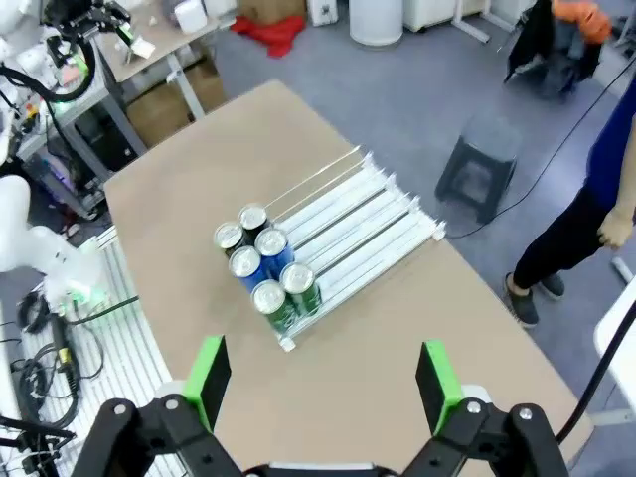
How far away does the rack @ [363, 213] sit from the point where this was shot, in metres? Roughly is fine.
0.7
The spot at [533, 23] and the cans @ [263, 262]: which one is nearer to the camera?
cans @ [263, 262]
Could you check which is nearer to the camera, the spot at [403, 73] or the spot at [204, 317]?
spot at [204, 317]
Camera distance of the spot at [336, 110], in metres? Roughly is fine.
2.1
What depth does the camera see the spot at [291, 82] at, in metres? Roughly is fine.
2.3
